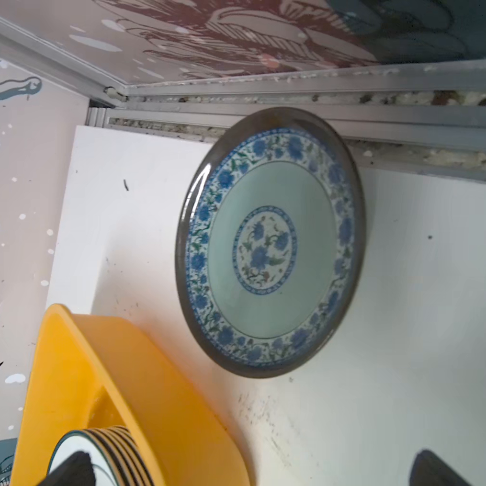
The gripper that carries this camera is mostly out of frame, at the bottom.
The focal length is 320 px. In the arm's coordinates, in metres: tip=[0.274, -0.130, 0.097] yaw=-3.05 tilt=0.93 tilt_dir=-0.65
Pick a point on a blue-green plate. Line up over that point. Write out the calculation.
Blue-green plate: pixel (270, 244)
Spot straight below the gripper: (380, 411)
Error right in the image ≈ -0.064 m
Error up in the image ≈ 0.085 m
Image right, in the arm's axes = (cos(yaw), sin(yaw)) = (cos(-3.05), sin(-3.05)) = (-0.996, -0.091)
Image up, in the arm's axes = (-sin(yaw), cos(yaw)) = (0.091, -0.996)
Move = error right × image right + error up × image up = -0.064 × (-0.996, -0.091) + 0.085 × (0.091, -0.996) = (0.071, -0.079) m
New position = tip + move = (0.274, -0.130) + (0.071, -0.079) = (0.345, -0.209) m
Distance to move = √(0.071² + (-0.079)²) = 0.106 m
Lined up before the move (within 0.02 m)? 0.106 ≥ 0.02, so no
